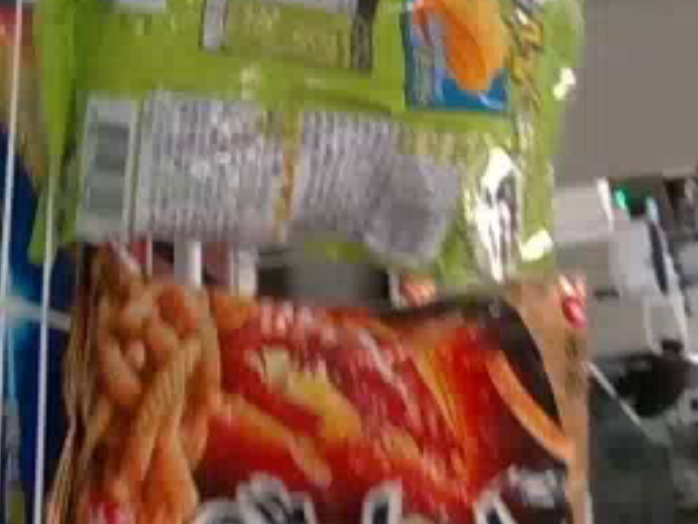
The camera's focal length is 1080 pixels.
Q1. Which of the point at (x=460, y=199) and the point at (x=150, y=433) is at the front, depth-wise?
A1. The point at (x=150, y=433) is closer.

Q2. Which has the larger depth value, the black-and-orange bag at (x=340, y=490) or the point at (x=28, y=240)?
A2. I think the point at (x=28, y=240).

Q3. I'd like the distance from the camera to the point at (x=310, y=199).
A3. Approximately 40.9cm.

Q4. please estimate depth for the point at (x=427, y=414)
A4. About 37.2cm.

